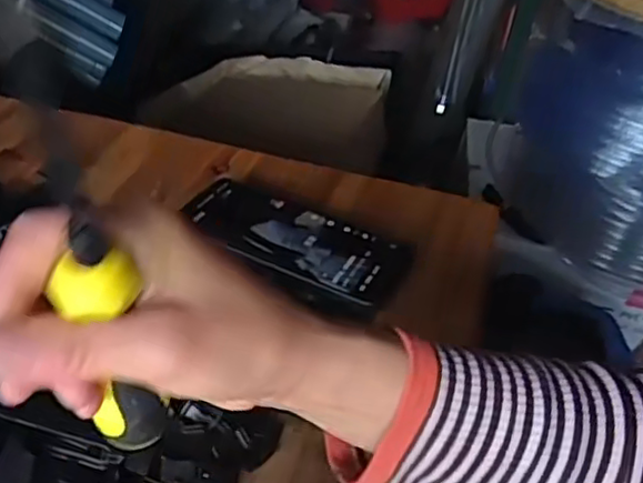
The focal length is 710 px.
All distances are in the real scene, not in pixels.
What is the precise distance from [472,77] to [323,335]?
1.103 m

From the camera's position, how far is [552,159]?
100.3 cm

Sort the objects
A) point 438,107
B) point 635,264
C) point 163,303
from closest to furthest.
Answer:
1. point 163,303
2. point 635,264
3. point 438,107

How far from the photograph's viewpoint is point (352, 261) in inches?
19.47

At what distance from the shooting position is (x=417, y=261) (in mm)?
513

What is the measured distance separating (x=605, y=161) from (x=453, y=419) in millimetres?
708

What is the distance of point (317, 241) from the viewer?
1.668ft

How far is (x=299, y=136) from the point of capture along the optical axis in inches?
46.39

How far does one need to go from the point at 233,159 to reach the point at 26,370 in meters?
0.424

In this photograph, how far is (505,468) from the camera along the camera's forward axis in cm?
30.1

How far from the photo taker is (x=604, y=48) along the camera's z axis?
875mm

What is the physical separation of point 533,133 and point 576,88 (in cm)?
8.8

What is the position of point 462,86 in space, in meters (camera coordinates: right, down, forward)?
(0.243, -0.264, 1.293)

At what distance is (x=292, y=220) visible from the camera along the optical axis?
1.742ft

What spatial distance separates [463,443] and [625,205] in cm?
71.5

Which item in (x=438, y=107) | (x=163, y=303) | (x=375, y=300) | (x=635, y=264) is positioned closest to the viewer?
(x=163, y=303)

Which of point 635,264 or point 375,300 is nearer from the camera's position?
point 375,300

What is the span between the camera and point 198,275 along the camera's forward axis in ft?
0.772

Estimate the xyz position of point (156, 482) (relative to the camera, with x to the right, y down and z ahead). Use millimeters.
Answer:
(-84, 123, 346)

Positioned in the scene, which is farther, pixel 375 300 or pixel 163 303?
pixel 375 300

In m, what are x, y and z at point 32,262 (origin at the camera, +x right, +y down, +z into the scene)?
(-0.091, 0.007, 0.219)

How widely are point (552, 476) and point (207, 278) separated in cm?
18.2
